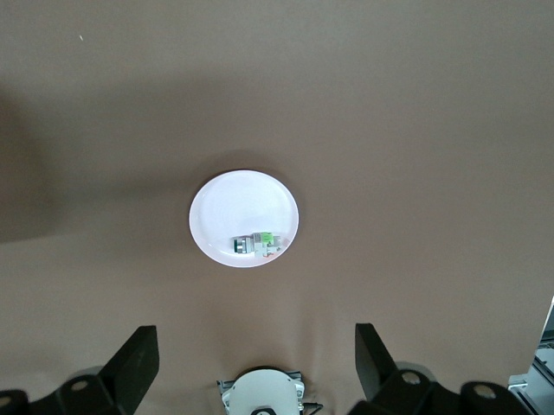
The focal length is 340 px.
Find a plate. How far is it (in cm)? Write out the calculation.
Position in the image: (243, 202)
Edges: (190, 219), (298, 219)
Size in the image = 298 - 190 = 108 px
True size: about 18.3 cm
Distance = focal length * true size / size in the image = 340 * 18.3 / 108 = 57.6 cm
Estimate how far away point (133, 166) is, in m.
0.527
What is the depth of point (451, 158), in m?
0.574
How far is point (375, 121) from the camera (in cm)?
53.3
